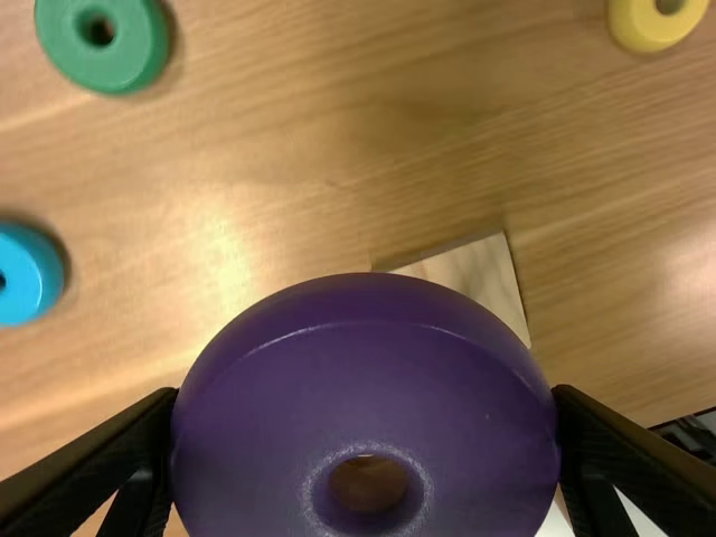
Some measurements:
Input: Which is further into the scene, the surface at <474, 329> or the surface at <611, 282>?
Output: The surface at <611, 282>
Input: Need depth of the surface at <391, 435> from the camera.
Output: 7.7 centimeters
Input: Camera-to-surface at <463, 243> range?
Output: 26.7 centimeters
Input: Depth estimate for the surface at <124, 203>, please.
Output: 25.1 centimeters
